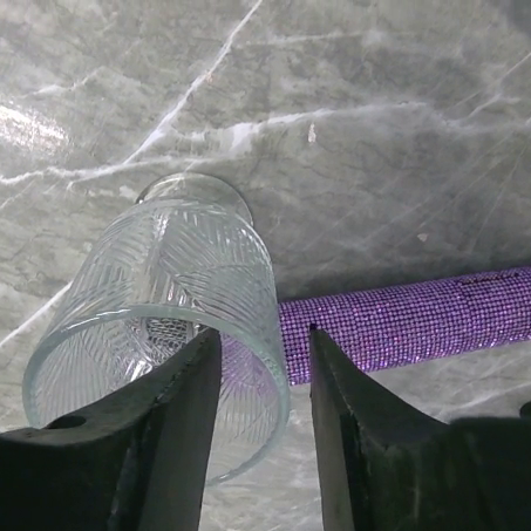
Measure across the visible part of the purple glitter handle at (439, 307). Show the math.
True span ≈ 3.5 cm
Opposite edges: (436, 282), (447, 355)
Span in pixels = √((447 − 436)² + (355 − 282)²) = 74 px
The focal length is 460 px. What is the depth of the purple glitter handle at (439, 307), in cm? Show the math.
Distance from the camera = focal length × true span ÷ span in pixels = 460 × 3.5 ÷ 74 = 21.8 cm
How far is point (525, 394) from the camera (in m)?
0.296
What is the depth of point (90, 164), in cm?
19.6
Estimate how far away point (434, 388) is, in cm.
28.6
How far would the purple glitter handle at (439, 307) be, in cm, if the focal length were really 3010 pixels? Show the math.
Distance from the camera = focal length × true span ÷ span in pixels = 3010 × 3.5 ÷ 74 = 142.4 cm
